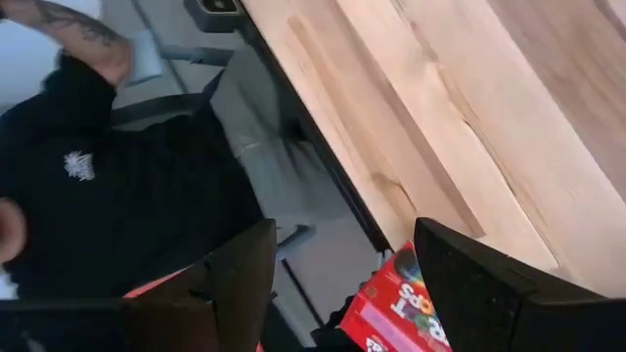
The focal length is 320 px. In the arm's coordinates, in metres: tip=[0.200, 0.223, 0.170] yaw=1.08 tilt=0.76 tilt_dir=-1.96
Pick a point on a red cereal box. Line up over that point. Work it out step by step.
Red cereal box: at (389, 323)
Spot straight below the gripper: (503, 128)
Error right in the picture: about -0.007 m
Error up in the picture: about -0.098 m
Picture right, in the arm's axes = (cos(yaw), sin(yaw)) = (cos(1.08), sin(1.08)) = (0.471, 0.882)
Picture up, in the arm's axes = (-sin(yaw), cos(yaw)) = (-0.882, 0.471)
Move = error right * picture right + error up * picture up = -0.007 * (0.471, 0.882) + (-0.098) * (-0.882, 0.471) = (0.083, -0.052) m
New position = tip + move = (0.200, 0.223) + (0.083, -0.052) = (0.283, 0.171) m
Length of the move = sqrt(0.083^2 + (-0.052)^2) = 0.098 m
Already lined up (within 0.02 m)? 0.098 >= 0.02, so no
